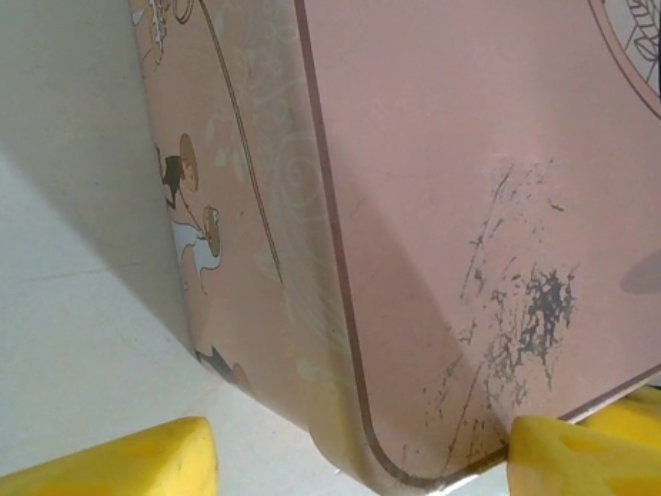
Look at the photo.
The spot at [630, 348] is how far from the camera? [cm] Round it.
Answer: 11 centimeters
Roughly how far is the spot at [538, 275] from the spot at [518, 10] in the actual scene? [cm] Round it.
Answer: 4 centimeters
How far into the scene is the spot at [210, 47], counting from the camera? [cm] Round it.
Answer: 10 centimeters
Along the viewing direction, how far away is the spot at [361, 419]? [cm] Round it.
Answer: 8 centimeters
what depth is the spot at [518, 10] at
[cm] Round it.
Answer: 9 centimeters
